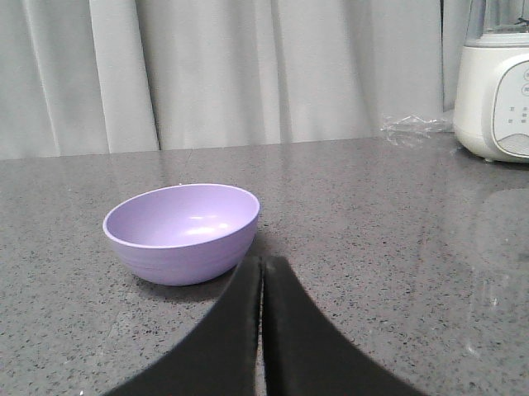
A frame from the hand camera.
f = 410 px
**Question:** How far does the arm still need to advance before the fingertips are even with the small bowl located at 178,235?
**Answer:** 258mm

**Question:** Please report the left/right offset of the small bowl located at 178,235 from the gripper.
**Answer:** 80mm to the left

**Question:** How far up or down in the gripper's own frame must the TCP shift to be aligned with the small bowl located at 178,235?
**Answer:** 120mm down

